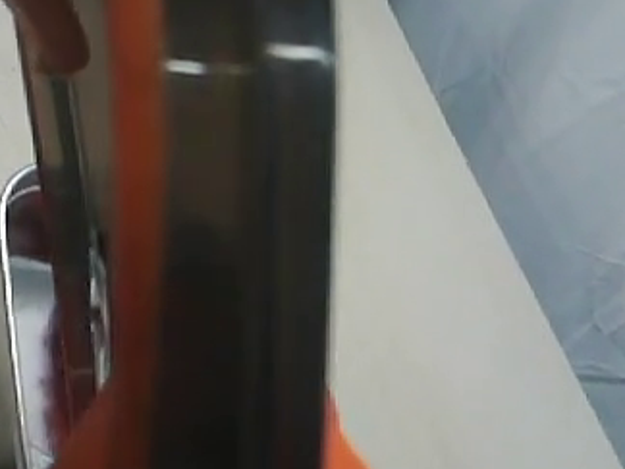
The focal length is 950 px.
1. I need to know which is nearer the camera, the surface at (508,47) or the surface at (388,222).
surface at (388,222)
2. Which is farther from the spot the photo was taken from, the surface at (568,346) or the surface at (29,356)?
surface at (568,346)
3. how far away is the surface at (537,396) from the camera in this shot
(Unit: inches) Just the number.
25.8
